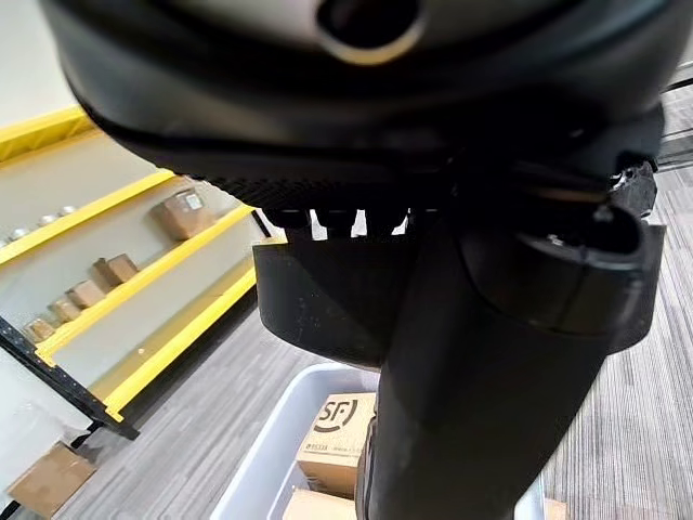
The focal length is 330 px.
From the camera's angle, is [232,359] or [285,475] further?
[232,359]

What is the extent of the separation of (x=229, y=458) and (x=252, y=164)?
128.1cm

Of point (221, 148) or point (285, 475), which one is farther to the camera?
point (285, 475)

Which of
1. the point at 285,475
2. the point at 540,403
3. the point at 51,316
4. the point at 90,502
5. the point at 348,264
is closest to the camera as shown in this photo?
the point at 540,403

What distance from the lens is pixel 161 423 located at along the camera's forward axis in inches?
55.31

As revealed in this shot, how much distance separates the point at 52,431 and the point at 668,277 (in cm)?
230.3

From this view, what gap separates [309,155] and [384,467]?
0.083 metres

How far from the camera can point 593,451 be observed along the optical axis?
694 millimetres

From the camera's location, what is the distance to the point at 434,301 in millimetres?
71

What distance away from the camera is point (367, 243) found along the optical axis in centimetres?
9.4

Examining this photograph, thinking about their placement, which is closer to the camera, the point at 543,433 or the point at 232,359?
the point at 543,433

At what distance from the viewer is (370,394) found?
54.2 cm

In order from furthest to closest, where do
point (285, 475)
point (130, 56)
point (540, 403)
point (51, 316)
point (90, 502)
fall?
point (51, 316)
point (90, 502)
point (285, 475)
point (540, 403)
point (130, 56)

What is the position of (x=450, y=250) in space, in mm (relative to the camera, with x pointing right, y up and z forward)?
(19, 5, 67)

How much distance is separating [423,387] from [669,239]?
1.352 metres

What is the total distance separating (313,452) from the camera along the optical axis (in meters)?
0.514

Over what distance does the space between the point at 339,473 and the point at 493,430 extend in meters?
0.479

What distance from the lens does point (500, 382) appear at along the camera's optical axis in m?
0.070

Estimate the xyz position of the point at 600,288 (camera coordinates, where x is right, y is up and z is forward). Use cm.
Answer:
(4.2, -0.3, 5.7)

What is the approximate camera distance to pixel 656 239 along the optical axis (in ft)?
0.319

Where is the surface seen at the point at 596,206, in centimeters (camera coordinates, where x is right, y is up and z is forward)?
(4.5, 1.3, 6.2)

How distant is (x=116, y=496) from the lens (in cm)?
116.2

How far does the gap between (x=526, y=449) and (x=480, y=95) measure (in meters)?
0.075
